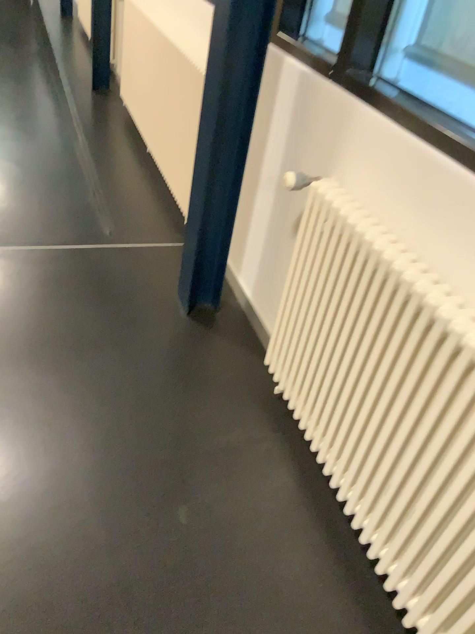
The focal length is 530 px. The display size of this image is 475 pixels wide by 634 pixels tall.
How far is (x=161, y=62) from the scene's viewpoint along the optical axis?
3301mm

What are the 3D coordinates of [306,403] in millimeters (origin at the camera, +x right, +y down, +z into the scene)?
(236, 314, 1771)

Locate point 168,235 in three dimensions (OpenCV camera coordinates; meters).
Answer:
(-0.37, -0.40, 2.83)

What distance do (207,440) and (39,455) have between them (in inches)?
21.1

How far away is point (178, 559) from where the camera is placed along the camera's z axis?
4.72 ft

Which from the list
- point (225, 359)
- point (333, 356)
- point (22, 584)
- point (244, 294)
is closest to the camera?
point (22, 584)

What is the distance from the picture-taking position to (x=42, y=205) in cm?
295

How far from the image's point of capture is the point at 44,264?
245 centimetres

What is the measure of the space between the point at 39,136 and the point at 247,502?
338 cm

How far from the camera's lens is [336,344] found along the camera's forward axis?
5.11 ft

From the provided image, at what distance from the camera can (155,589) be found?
4.48 feet

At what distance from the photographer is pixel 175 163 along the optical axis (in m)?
3.06

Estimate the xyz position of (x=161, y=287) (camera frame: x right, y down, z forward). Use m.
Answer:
(-0.35, -0.11, 2.46)

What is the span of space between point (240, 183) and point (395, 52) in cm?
82

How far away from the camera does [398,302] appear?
4.18 ft

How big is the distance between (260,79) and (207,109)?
0.28 metres

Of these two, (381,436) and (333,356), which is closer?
(381,436)

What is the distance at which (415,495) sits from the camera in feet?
4.17

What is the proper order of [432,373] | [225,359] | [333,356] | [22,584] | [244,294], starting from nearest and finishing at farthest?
[432,373] → [22,584] → [333,356] → [225,359] → [244,294]

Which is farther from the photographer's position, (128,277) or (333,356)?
(128,277)

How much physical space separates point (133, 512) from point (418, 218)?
1138mm

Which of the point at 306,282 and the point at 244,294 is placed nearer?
the point at 306,282

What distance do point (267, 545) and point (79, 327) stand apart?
3.73 ft
